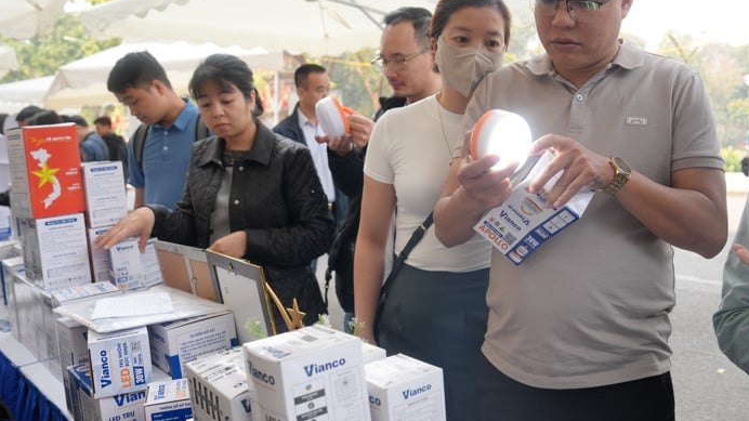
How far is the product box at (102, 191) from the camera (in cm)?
248.0
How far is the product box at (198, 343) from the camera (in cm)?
182.5
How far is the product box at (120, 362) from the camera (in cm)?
163.4
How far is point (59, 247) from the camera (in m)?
2.428
